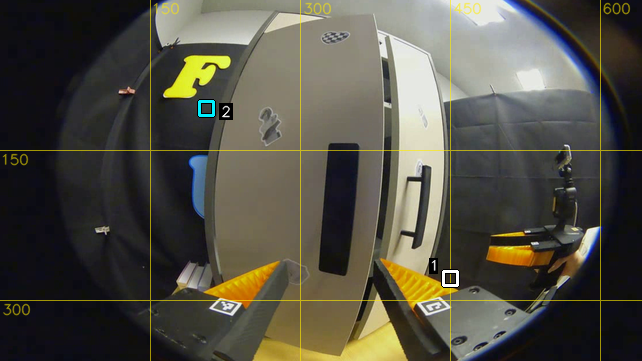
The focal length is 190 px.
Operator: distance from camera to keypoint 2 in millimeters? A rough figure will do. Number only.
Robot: 640
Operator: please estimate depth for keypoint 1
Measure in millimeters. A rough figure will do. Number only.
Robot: 827
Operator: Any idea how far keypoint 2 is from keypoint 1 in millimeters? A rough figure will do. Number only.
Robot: 1745
